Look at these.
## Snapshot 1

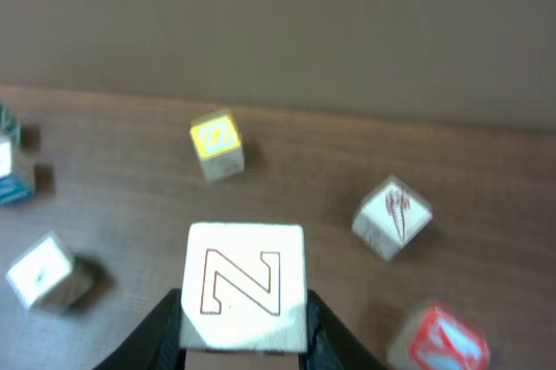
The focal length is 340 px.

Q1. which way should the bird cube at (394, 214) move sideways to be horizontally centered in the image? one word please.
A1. left

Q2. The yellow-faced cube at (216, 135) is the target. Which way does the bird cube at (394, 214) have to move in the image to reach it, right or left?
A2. left

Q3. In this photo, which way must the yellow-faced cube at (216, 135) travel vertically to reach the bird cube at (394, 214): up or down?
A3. down

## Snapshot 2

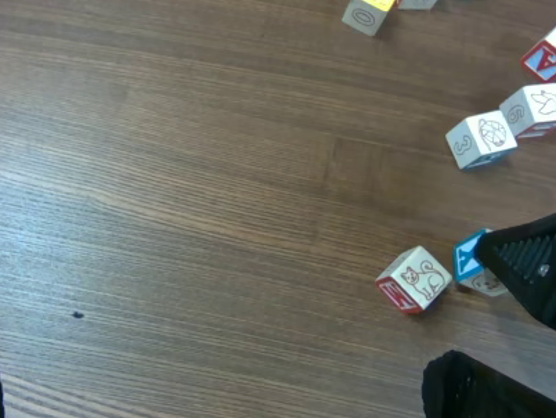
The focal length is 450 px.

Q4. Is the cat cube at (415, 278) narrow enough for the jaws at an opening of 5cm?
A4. yes

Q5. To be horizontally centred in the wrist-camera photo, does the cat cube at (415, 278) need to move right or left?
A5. left

